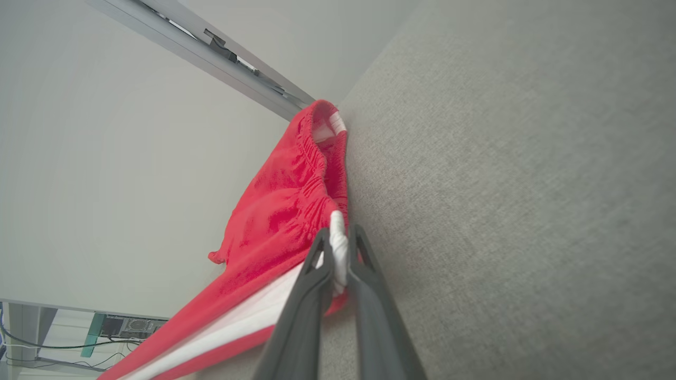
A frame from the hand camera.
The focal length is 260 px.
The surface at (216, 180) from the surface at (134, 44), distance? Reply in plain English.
They're about 30.1 cm apart.
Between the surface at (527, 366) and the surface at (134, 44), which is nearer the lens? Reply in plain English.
The surface at (527, 366), it seems.
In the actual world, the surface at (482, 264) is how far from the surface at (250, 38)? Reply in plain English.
52.5 cm or so.
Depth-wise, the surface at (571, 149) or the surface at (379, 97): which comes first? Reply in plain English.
That's the surface at (571, 149).
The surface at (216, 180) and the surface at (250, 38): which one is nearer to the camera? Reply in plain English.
The closer one is the surface at (250, 38).
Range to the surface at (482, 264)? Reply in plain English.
Depth: 10.7 cm.
